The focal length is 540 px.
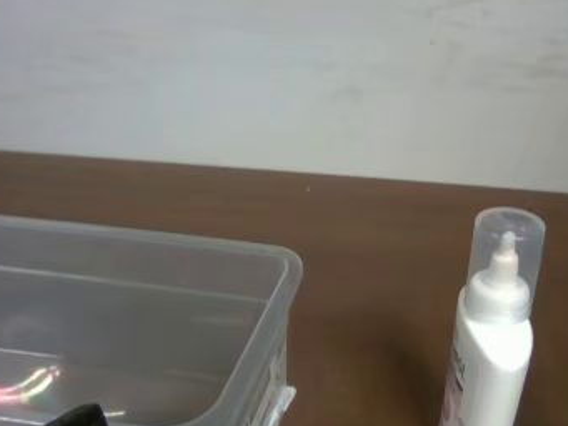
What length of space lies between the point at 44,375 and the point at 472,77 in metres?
0.465

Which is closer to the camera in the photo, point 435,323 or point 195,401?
point 195,401

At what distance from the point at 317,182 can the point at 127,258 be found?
1.098 feet

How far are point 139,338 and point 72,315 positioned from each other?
42 mm

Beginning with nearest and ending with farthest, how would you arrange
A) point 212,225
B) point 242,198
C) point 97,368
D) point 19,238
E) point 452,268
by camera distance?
point 19,238 → point 97,368 → point 452,268 → point 212,225 → point 242,198

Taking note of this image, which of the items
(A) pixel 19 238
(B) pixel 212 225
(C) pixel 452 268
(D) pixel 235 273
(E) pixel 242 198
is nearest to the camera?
(D) pixel 235 273

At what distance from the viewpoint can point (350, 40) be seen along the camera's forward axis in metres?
0.567

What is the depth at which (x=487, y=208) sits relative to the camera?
21.68 inches

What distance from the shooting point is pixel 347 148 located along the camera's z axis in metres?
0.623

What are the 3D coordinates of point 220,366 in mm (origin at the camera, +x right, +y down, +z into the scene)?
(-37, 94, 335)

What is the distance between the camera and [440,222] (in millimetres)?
527

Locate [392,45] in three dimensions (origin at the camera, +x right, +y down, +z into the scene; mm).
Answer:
(114, -174, 559)

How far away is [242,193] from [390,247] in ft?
0.610

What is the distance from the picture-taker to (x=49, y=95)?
26.99 inches

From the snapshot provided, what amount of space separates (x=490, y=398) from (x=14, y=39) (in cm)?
64.6

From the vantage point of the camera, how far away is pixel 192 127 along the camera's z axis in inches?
25.94

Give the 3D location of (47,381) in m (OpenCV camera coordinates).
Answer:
(-0.142, 0.104, 0.351)

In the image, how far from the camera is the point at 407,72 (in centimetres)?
56.7

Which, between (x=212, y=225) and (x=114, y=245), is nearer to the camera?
(x=114, y=245)

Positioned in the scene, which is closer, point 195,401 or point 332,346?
point 195,401

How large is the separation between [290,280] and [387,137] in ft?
1.209

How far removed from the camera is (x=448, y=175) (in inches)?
23.87

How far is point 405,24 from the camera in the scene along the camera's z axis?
546 millimetres
